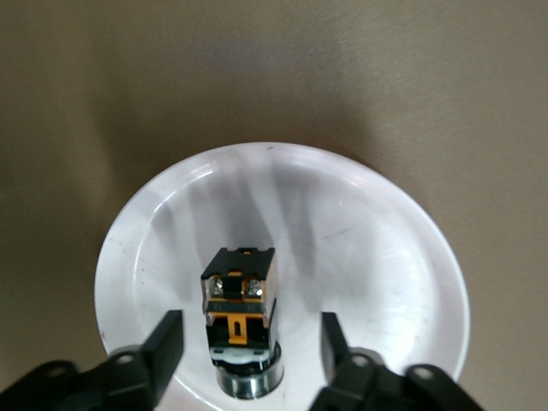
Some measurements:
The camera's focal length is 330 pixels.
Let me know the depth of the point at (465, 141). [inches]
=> 5.8 in
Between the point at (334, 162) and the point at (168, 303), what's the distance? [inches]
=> 4.8 in
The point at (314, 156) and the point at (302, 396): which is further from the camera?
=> the point at (302, 396)
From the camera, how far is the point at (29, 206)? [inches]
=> 7.2 in
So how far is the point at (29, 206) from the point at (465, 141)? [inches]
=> 8.9 in
